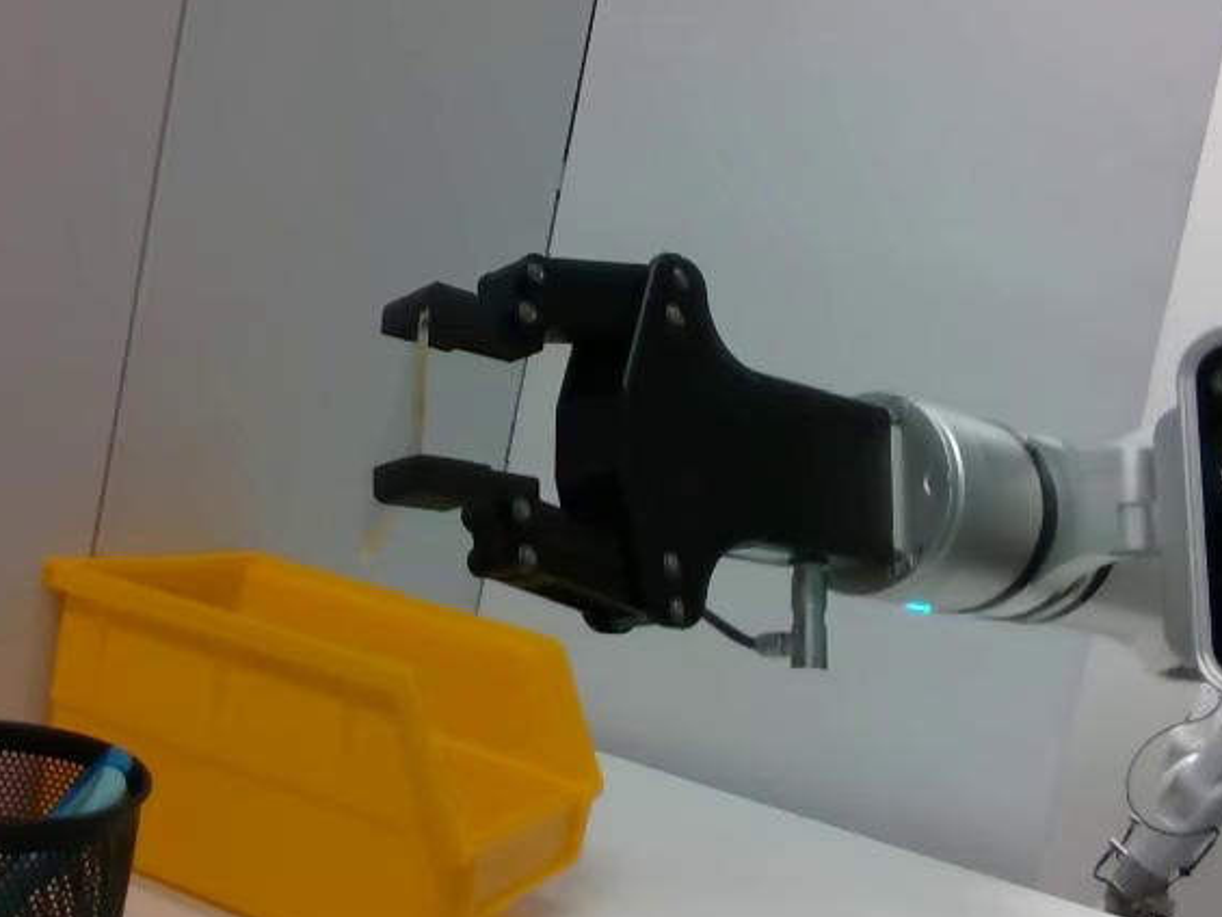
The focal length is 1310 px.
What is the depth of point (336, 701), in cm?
49.7
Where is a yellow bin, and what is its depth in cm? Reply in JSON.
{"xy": [373, 755], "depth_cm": 49.2}
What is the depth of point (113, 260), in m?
0.554
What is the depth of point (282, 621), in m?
0.655
